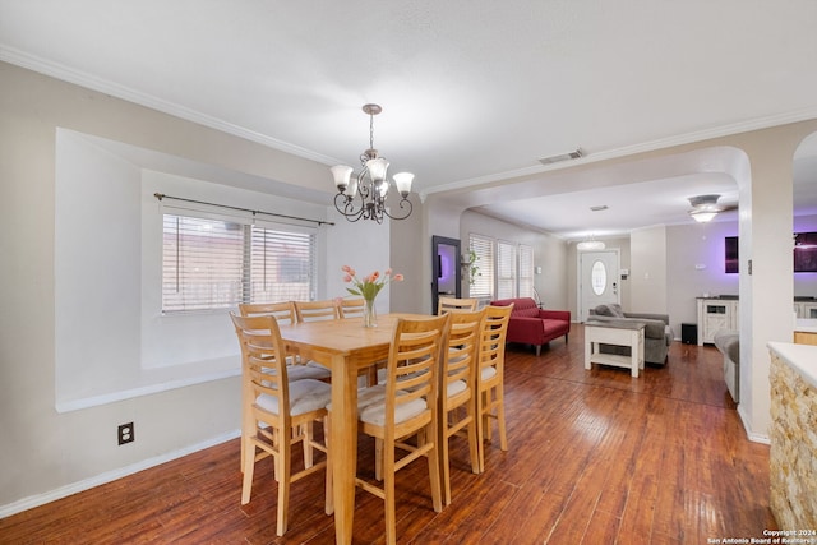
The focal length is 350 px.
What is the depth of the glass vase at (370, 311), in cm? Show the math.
Edges: (368, 300), (370, 327)
Physical size ≈ 20.5 cm
Apparent size = sqrt((370 - 368)^2 + (327 - 300)^2) = 27 px
Distance = focal length * physical size / apparent size = 350 * 20.5 / 27 = 265.7 cm
